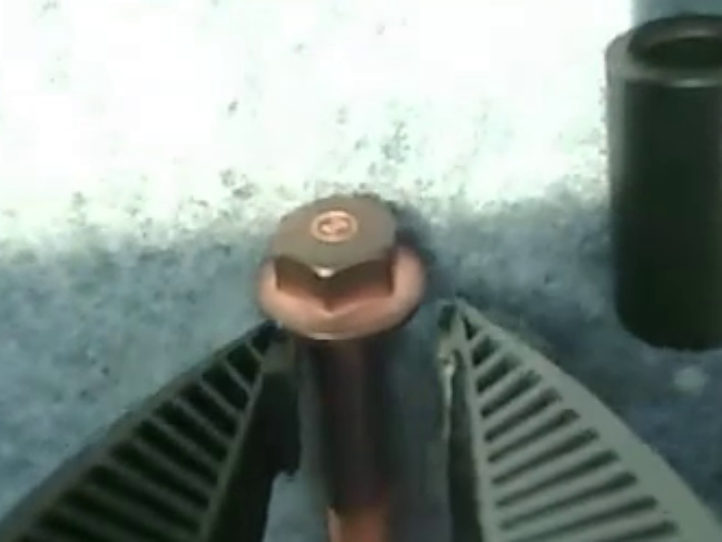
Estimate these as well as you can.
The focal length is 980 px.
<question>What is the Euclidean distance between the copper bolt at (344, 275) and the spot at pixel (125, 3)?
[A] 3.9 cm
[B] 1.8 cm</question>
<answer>[A]</answer>
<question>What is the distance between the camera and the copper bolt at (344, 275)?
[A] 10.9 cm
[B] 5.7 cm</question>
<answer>[A]</answer>
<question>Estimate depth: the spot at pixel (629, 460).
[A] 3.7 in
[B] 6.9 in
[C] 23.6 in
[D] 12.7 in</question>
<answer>[A]</answer>
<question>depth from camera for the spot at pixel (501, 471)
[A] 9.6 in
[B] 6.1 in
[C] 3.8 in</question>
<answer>[C]</answer>
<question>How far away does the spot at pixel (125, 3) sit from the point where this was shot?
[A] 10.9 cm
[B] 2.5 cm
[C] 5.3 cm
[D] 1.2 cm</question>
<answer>[A]</answer>
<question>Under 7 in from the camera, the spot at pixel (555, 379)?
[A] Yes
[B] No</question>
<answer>[A]</answer>
